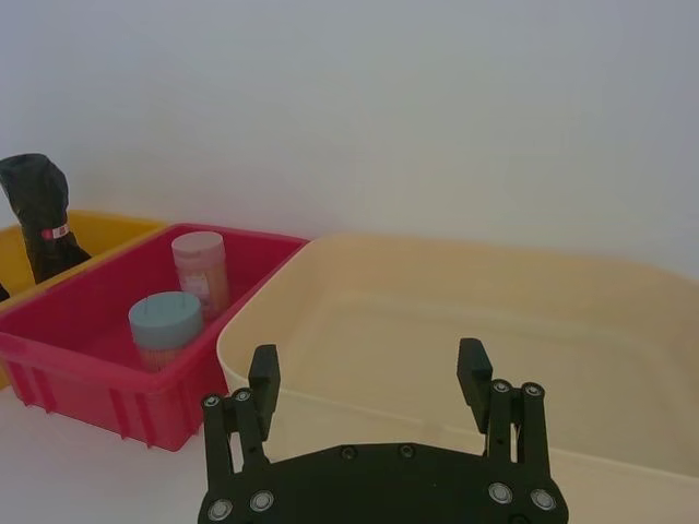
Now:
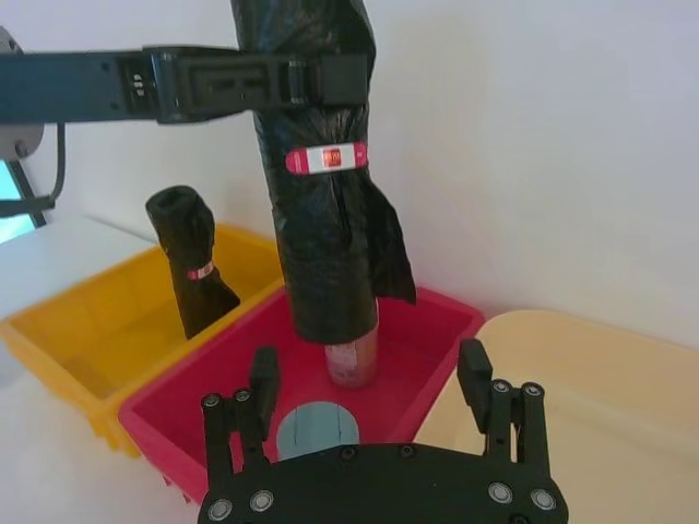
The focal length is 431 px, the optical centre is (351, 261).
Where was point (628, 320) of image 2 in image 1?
[412, 230]
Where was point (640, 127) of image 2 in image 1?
[387, 83]
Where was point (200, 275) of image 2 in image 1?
[55, 235]
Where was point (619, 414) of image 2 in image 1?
[418, 304]
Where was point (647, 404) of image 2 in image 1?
[433, 292]
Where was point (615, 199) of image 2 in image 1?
[384, 137]
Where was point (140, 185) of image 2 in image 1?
out of view
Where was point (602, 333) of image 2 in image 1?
[395, 242]
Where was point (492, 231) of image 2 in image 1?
[309, 177]
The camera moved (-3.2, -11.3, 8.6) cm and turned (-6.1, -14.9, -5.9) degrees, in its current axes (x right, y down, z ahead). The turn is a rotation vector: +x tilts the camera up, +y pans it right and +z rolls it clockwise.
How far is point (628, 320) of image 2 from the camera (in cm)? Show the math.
Match in image 1: (412, 230)
Lens distortion: small
Without the rotation = (412, 230) rotated by (6.1, 14.9, 5.9) degrees = (541, 192)
Parallax in y = 192 − 320 = -128 px
Pixels from centre = 192 − 261 = -69 px
Depth = (focal length × move down − pixels from centre × move ahead) / parallax = (431 × (-11.3) − (-69) × 8.6) / (-128) = (-4870.3 − (-593.4)) / (-128) = -4276.9 / (-128) = 33.4 cm
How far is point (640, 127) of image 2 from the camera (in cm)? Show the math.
Match in image 1: (387, 83)
Lens distortion: small
Without the rotation = (387, 83) rotated by (6.1, 14.9, 5.9) degrees = (534, 24)
Parallax in x = 534 − 640 = -106 px
Pixels from centre = 534 − 351 = 183 px
Depth = (focal length × move right − pixels from centre × move ahead) / parallax = (431 × (-3.2) − 183 × 8.6) / (-106) = (-1379.2 − 1573.8) / (-106) = -2953 / (-106) = 27.9 cm
